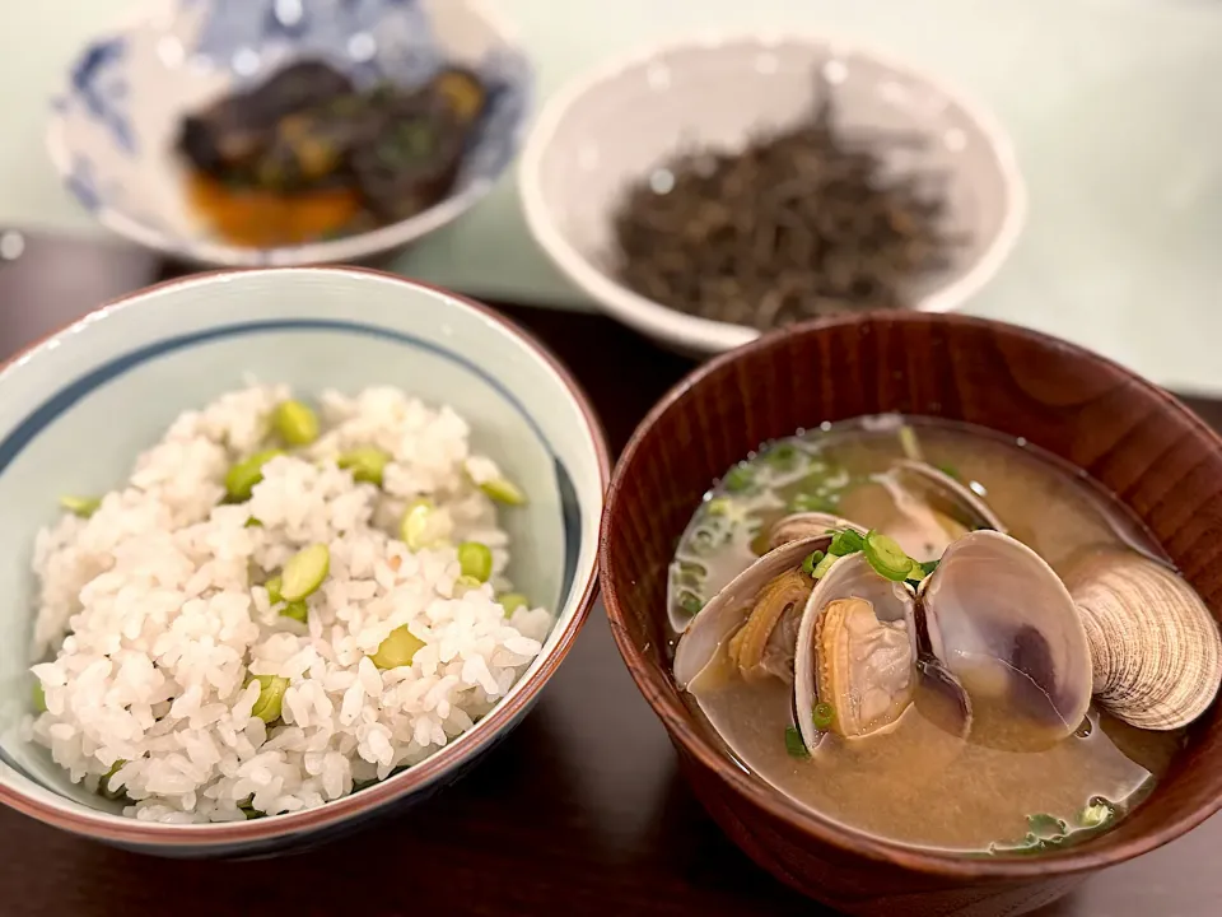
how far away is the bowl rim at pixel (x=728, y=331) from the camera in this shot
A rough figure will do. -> It's about 37 cm away.
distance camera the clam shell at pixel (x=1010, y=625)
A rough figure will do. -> The camera is 29 cm from the clam shell at pixel (x=1010, y=625).
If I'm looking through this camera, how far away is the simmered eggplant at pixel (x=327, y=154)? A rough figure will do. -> It's 45 cm away.
